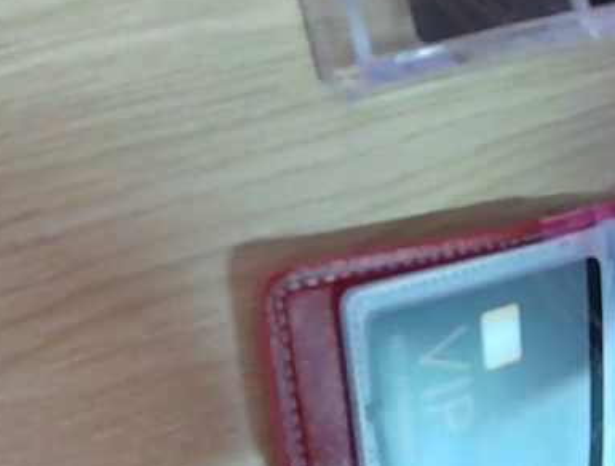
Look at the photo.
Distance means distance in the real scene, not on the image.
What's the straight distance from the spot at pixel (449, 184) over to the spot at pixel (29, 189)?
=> Around 7.5 centimetres.
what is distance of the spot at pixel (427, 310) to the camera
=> Around 11.8 centimetres.
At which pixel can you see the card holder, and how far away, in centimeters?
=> (301, 382), 11.6 centimetres
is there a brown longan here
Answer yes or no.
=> No.
